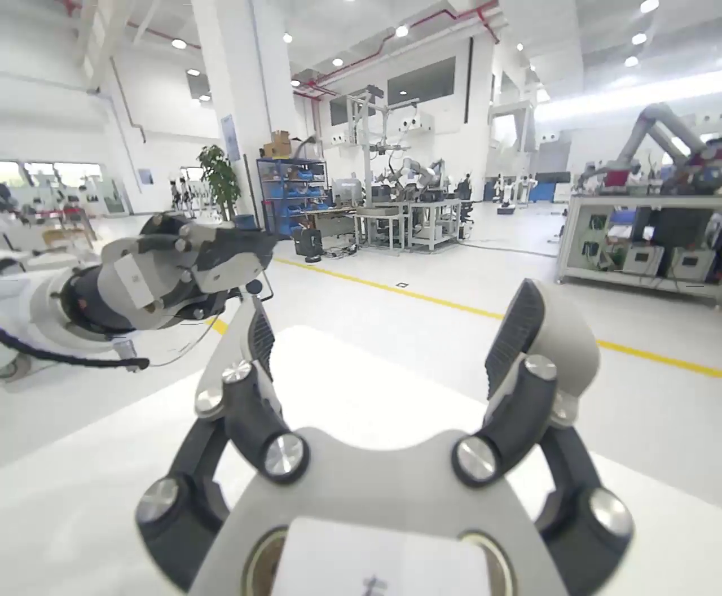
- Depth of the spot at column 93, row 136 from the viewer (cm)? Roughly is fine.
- About 485 cm from the camera.
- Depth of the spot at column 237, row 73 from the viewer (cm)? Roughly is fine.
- About 377 cm from the camera.
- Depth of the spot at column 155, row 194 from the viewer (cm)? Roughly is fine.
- About 557 cm from the camera.
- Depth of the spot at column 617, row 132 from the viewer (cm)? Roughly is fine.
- About 523 cm from the camera.
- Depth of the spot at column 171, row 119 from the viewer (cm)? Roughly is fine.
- About 549 cm from the camera.
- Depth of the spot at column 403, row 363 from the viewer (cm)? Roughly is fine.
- About 163 cm from the camera.
